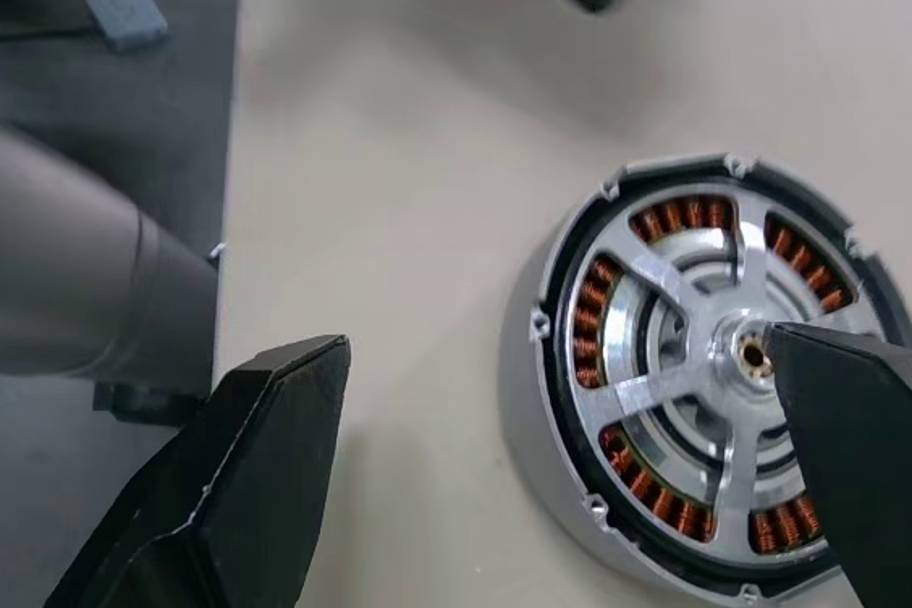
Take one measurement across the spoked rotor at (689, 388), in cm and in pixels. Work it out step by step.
Actual size: about 9.6 cm
Endpoints: (624, 571), (770, 165)
Apparent size = sqrt((770 - 624)^2 + (571 - 165)^2) = 431 px
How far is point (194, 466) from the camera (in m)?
0.06
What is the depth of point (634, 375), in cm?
12.7
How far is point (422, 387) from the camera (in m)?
0.14
